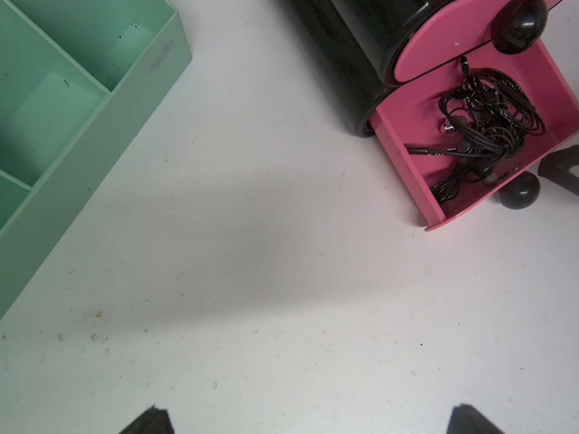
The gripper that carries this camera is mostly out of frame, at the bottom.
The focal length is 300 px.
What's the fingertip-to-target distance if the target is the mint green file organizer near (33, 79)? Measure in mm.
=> 286 millimeters
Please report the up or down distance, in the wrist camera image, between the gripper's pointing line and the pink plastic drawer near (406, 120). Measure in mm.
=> 68 millimeters up
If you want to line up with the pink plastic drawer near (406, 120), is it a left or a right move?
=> Right
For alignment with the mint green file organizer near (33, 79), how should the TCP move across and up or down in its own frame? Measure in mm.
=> 200 millimeters left and 97 millimeters up
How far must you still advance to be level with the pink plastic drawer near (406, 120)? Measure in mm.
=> 229 millimeters
